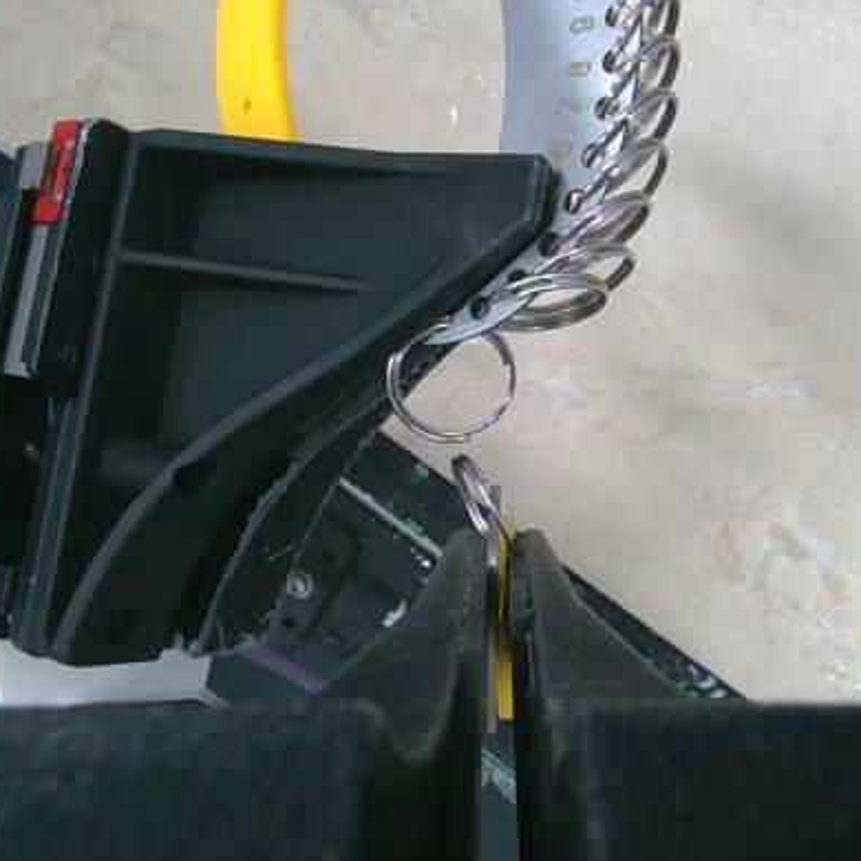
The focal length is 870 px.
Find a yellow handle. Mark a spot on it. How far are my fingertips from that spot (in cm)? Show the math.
Where the fingertips would meet: pixel (506, 554), depth ≈ 15.0 cm
Yellow handle: pixel (250, 25), depth ≈ 17.7 cm
Forward = object depth − fingertip depth = 17.7 − 15.0 = 2.7 cm
Right of the fingertips ≈ -5.3 cm
Down from the fingertips ≈ -10.6 cm
Straight-line distance = √(forward² + right² + down²) = √(2.7² + (-5.3)² + (-10.6)²) = 12.2 cm
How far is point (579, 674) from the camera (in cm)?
8.6
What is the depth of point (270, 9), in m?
0.177
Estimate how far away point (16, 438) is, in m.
0.163
